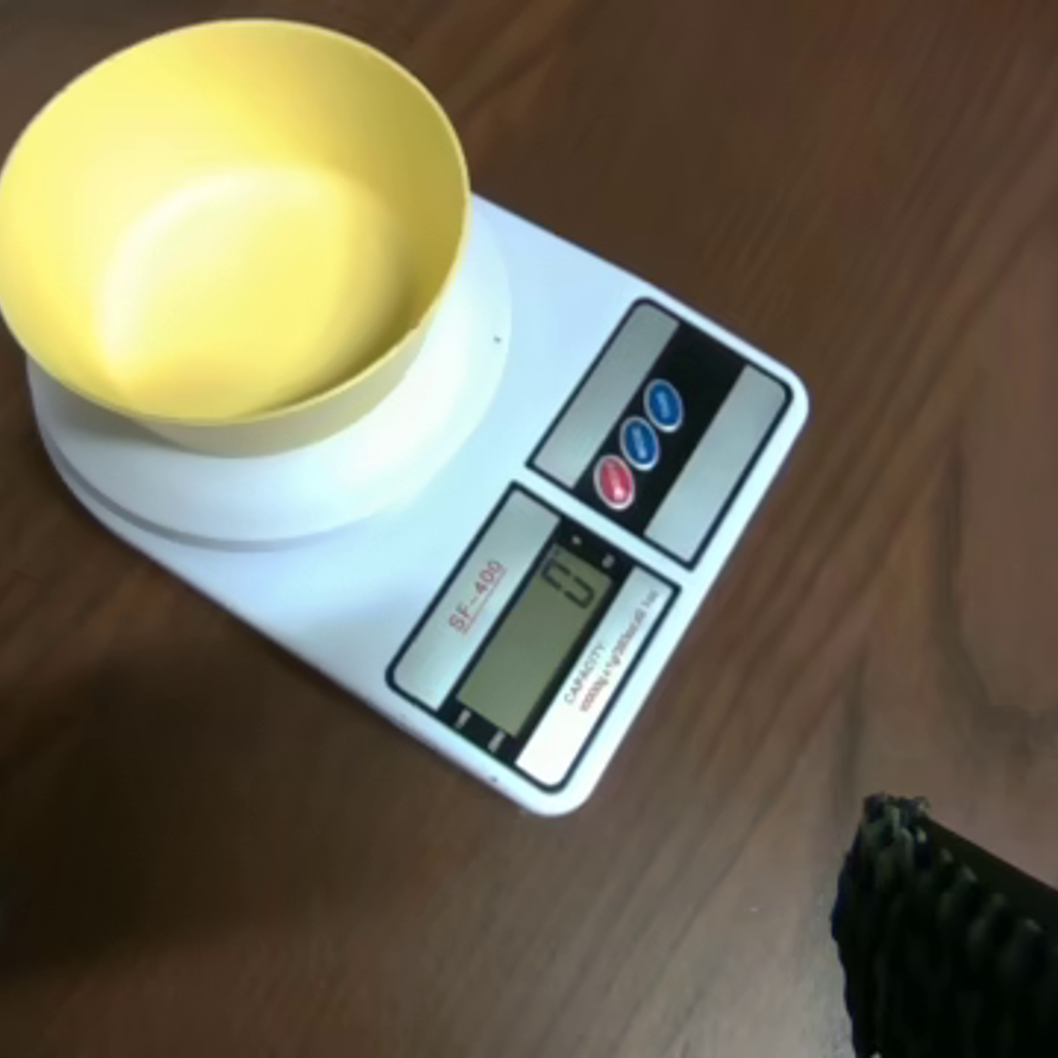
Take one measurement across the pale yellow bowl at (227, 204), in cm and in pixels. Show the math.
Actual size ≈ 11.3 cm
Edge pixels: (28, 129), (430, 317)
Size in pixels = √((430 − 28)² + (317 − 129)²) = 444 px
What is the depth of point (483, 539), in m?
0.265
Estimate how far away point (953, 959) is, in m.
0.082
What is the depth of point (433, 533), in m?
0.265
